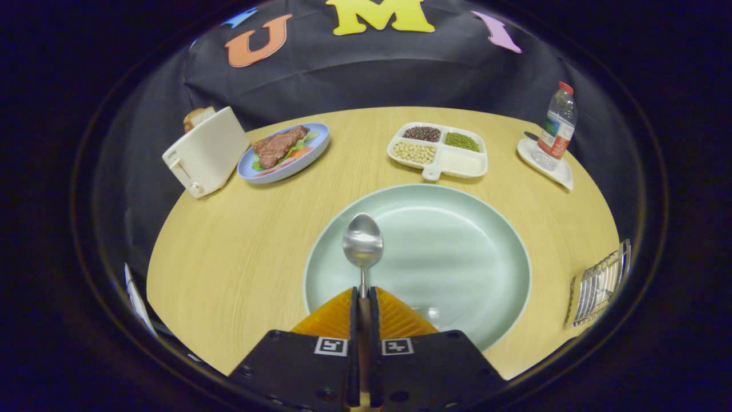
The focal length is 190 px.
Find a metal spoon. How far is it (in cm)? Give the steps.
Position in the image: (362, 236)
Opposite edges: (346, 255), (381, 255)
Apparent span = 381 - 346 = 35 px
Actual span ≈ 3.3 cm
Depth = focal length * actual span / apparent span = 190 * 3.3 / 35 = 17.9 cm
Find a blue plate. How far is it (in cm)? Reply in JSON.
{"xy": [260, 179], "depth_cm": 25.1}
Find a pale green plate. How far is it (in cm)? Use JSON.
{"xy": [453, 266], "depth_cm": 15.9}
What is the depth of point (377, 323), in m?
0.086
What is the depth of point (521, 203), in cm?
20.3
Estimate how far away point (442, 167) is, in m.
0.250
